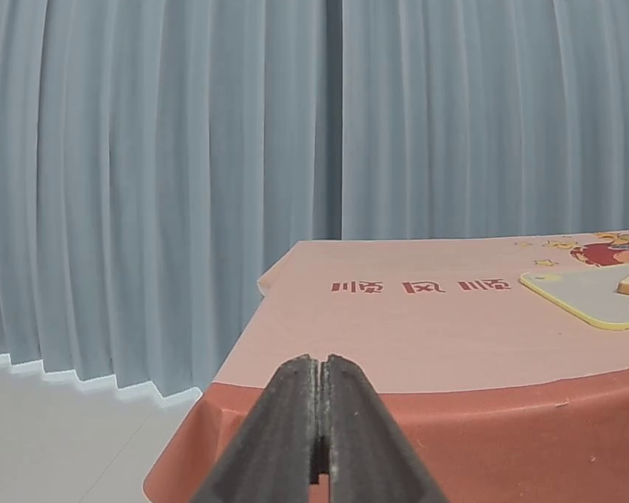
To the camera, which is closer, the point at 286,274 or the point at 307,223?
the point at 286,274

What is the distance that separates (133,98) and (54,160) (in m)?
0.419

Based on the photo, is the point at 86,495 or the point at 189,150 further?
the point at 189,150

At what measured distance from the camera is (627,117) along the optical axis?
118.4cm

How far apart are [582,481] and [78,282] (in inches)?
63.86

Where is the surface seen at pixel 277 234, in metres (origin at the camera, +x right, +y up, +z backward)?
(-0.122, 0.055, -1.303)

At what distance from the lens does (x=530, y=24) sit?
1.113m

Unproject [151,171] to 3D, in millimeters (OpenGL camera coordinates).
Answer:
(-580, 265, -1291)

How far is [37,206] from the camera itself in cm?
134.8

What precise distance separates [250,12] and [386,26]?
0.479 meters

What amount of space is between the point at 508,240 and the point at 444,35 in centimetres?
81.9

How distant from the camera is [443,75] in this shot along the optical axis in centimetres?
118.7

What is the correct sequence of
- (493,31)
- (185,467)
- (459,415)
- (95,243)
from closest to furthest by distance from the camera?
(459,415) → (185,467) → (493,31) → (95,243)

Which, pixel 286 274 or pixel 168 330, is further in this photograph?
pixel 168 330

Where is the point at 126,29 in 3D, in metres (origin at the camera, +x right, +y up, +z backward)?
(-0.715, 0.802, -1.194)

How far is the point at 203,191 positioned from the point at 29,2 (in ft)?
3.874

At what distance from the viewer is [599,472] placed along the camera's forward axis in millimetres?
235

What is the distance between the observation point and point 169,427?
52.02 inches

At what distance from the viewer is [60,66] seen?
1.233 meters

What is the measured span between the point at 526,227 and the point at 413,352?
114.8 cm

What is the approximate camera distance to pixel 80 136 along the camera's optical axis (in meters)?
1.291

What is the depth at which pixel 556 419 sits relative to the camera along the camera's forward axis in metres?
0.230

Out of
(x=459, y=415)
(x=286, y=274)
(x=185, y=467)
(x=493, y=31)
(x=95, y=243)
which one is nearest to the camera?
(x=459, y=415)
